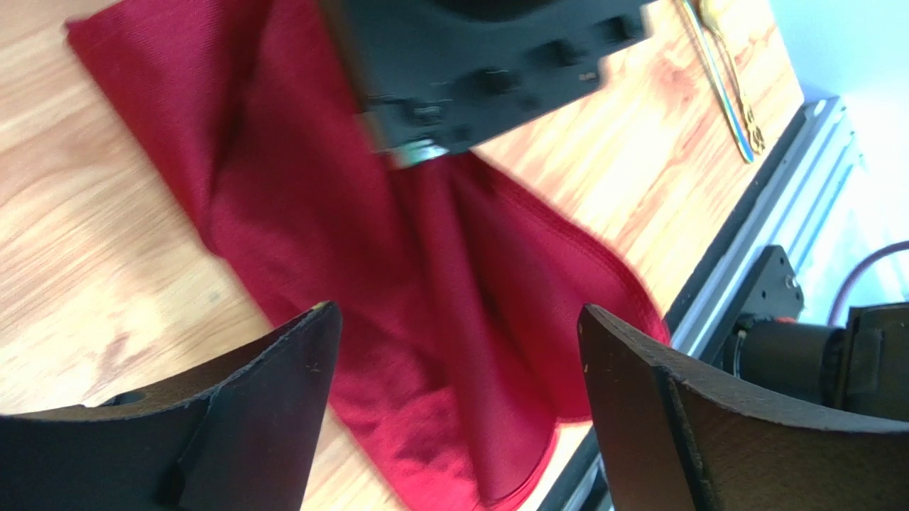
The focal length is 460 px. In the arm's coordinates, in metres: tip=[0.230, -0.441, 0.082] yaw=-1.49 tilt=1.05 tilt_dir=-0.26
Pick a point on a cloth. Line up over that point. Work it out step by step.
Cloth: pixel (190, 54)
Spot straight below the gripper: (386, 312)
Offset right in the picture ≈ -0.081 m
Offset up in the picture ≈ 0.092 m
Picture right, in the arm's axes = (cos(yaw), sin(yaw)) = (cos(-1.49), sin(-1.49)) = (0.081, -0.997)
Picture up, in the arm's axes = (-sin(yaw), cos(yaw)) = (0.997, 0.081)
Move = offset right × picture right + offset up × picture up = -0.081 × (0.081, -0.997) + 0.092 × (0.997, 0.081) = (0.085, 0.088) m
New position = tip + move = (0.230, -0.441) + (0.085, 0.088) = (0.315, -0.353) m
Distance to move = √(0.085² + 0.088²) = 0.122 m
Lined up before the move (within 0.02 m)? 0.122 ≥ 0.02, so no
